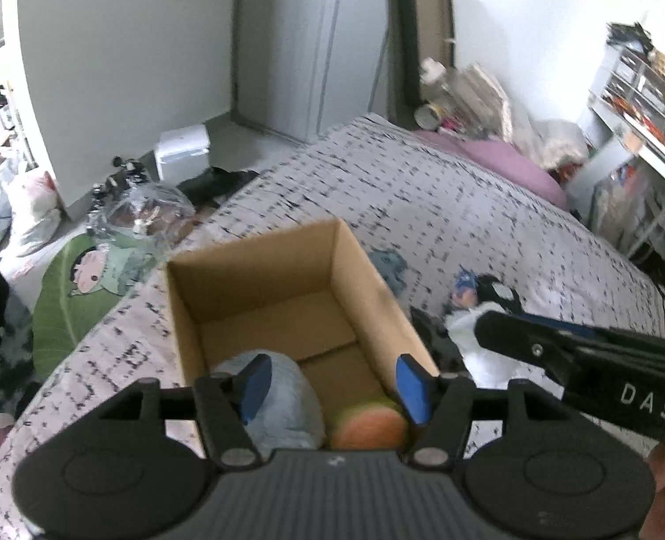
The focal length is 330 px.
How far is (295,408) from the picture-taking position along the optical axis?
0.204m

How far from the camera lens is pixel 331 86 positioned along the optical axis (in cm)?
114.4

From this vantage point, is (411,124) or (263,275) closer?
(263,275)

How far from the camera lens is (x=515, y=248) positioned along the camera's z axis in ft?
1.415

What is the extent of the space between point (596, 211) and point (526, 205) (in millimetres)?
501

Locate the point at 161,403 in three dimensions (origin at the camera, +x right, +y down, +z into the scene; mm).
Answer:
(-51, 39, 82)

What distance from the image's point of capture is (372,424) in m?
0.224

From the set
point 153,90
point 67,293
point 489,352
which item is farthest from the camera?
point 153,90

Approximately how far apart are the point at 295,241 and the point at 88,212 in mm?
1158

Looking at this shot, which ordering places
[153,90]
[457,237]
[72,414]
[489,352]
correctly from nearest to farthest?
[489,352], [72,414], [457,237], [153,90]

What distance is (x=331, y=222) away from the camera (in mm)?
279

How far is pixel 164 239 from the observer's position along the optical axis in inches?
36.06

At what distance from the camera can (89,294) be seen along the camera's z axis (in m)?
0.783

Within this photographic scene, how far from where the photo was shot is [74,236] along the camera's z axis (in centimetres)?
90.8

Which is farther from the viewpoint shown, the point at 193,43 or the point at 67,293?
the point at 193,43

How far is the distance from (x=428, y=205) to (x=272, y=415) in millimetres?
368

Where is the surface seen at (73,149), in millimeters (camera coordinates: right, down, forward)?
(-907, -435, 824)

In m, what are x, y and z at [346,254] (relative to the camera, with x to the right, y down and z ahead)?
(0.012, -0.014, 0.284)

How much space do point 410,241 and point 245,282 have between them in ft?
0.736

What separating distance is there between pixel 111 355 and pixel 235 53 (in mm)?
1474

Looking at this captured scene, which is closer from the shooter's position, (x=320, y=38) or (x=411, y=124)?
(x=411, y=124)

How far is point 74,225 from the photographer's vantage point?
0.941 metres

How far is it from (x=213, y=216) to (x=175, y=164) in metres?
0.846
